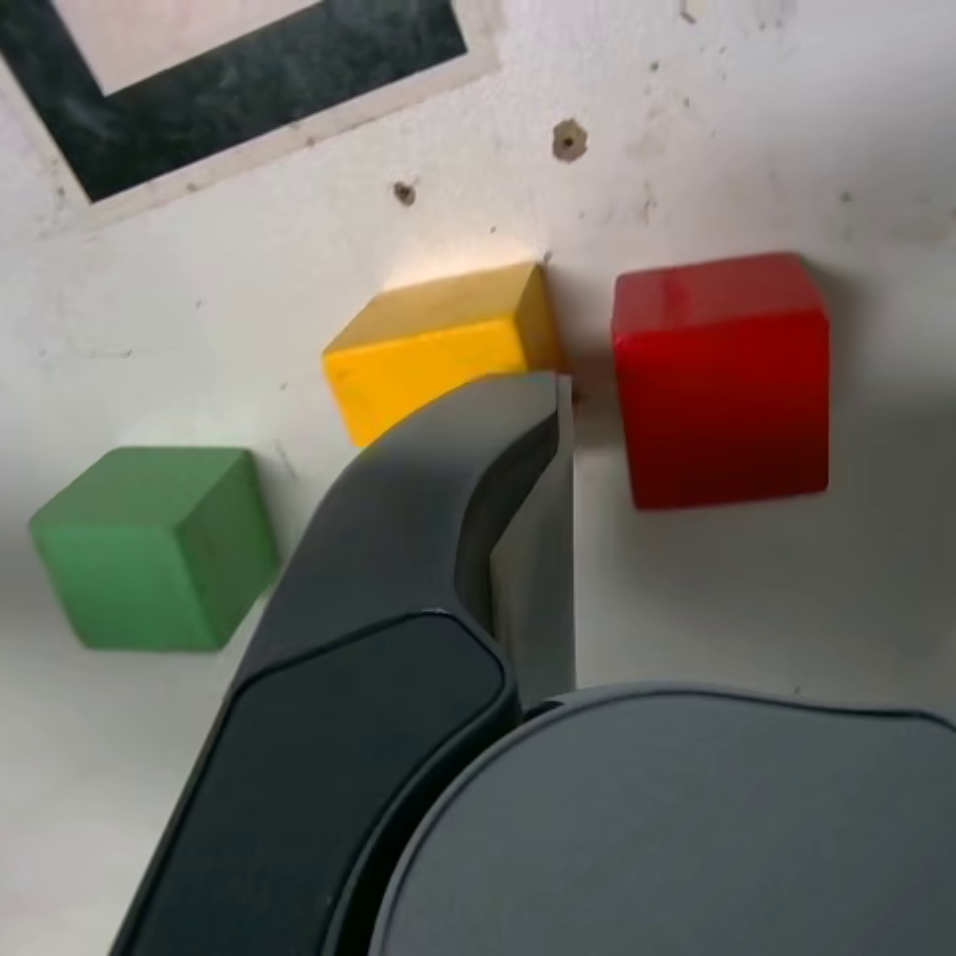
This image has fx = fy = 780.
Do you know how wide the red cube at (719, 343) is, in mm? Just the number.
40

So which is further, the green cube at (158, 552) or the yellow cube at (423, 339)?
green cube

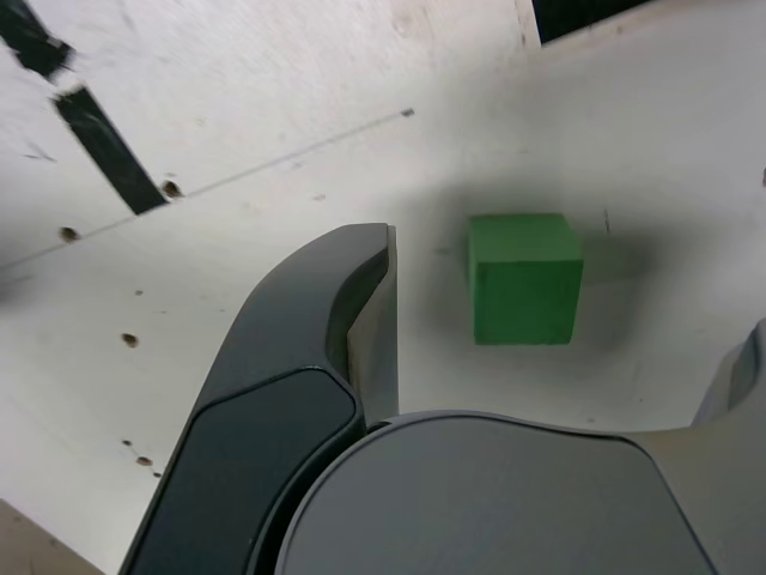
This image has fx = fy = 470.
Do you know how wide the green cube is, in mm? Just the number.
40

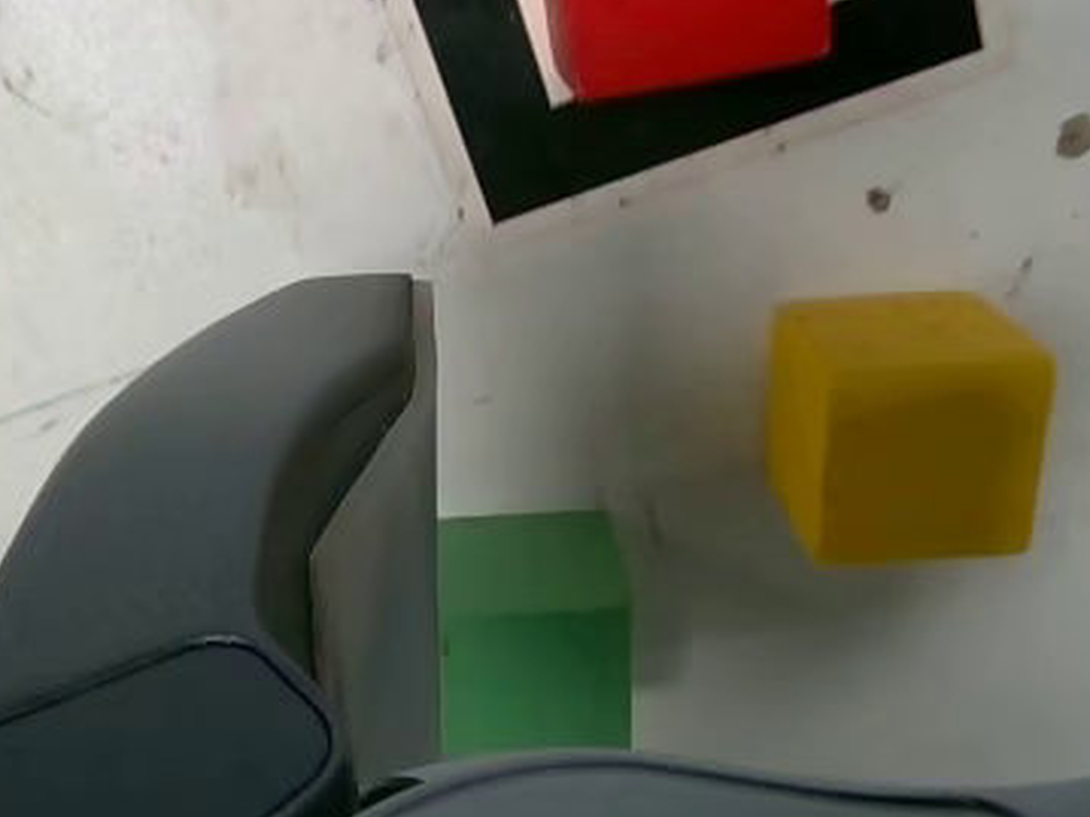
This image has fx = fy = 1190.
Do you know how wide the yellow cube is, in mm? Just the number.
51

